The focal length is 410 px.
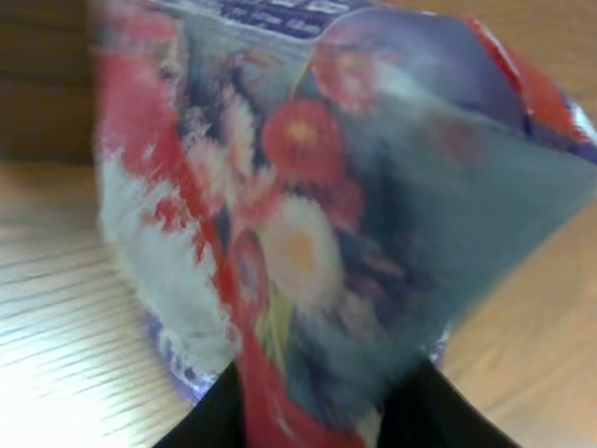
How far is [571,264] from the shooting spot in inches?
15.78

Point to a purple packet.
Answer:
(333,210)

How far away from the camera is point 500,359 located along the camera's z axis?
340 mm

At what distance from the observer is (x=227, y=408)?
0.064m

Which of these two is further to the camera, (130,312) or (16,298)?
(130,312)

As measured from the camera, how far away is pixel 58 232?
14.0 centimetres

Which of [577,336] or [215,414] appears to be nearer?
[215,414]

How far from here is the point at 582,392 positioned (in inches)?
18.88

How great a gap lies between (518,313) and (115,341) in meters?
0.328

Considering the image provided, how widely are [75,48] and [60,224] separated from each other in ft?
0.192

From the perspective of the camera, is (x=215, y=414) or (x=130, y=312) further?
(x=130, y=312)

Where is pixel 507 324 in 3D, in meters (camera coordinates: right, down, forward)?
(0.180, 0.087, 0.340)

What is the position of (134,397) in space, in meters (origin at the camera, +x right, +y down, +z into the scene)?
(-0.065, 0.069, 0.163)

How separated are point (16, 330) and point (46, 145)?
0.062 metres

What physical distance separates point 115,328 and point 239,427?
0.358 feet

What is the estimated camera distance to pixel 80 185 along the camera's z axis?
5.58 inches

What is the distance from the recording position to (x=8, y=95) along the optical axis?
12.7cm

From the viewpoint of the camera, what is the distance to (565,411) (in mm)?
453
